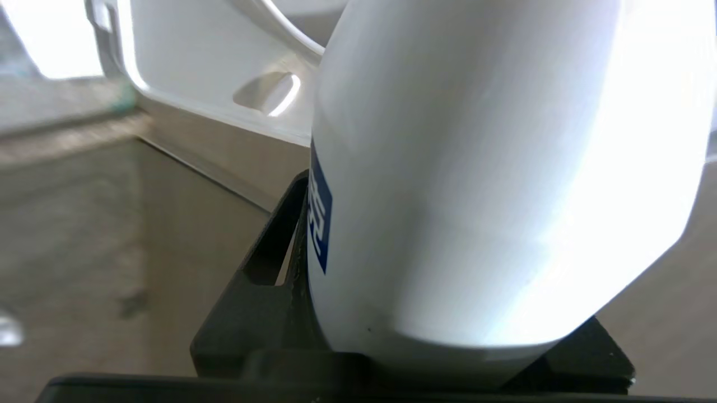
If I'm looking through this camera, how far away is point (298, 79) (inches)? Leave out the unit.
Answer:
10.9
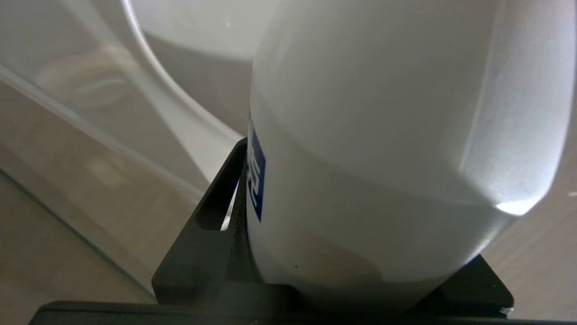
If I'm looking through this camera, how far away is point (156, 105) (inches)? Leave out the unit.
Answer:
9.5
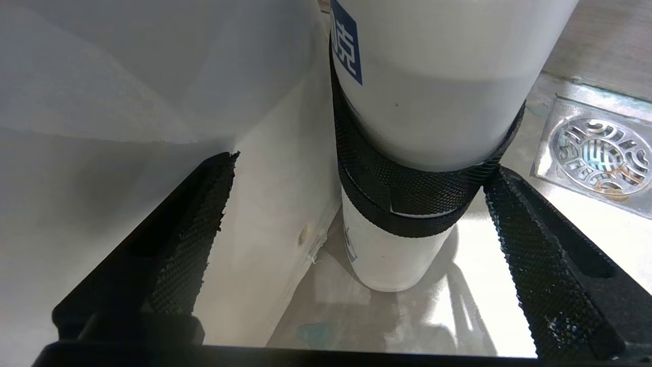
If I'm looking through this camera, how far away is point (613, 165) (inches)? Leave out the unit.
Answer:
10.3
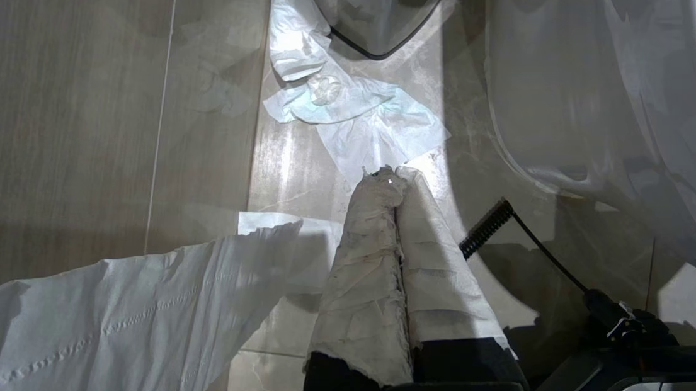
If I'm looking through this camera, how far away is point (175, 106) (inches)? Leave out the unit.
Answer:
13.8
